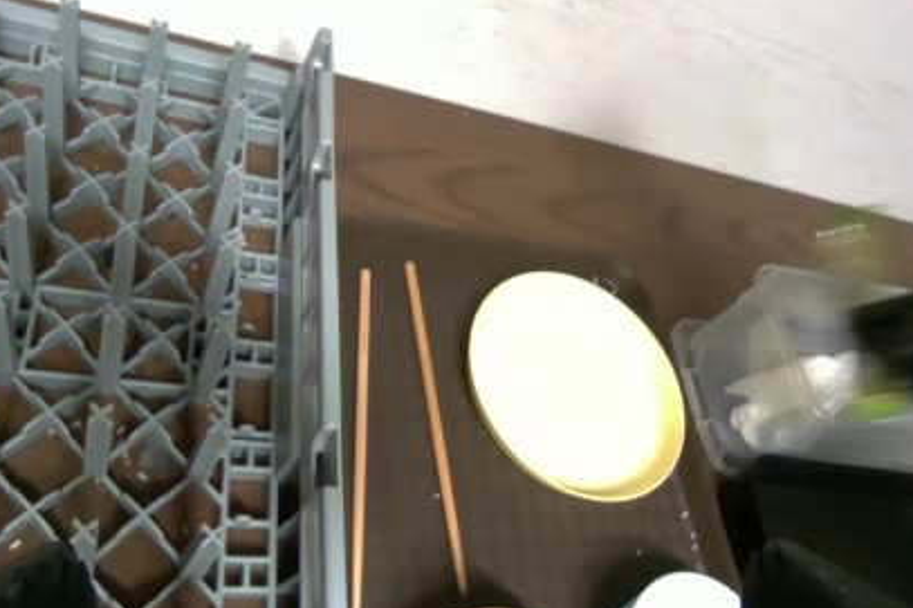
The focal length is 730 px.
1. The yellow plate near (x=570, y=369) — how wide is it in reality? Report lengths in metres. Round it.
0.19 metres wide.
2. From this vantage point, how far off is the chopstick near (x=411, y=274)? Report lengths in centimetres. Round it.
Depth: 55 centimetres.
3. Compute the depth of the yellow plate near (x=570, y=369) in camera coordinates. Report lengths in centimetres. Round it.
It's about 56 centimetres away.
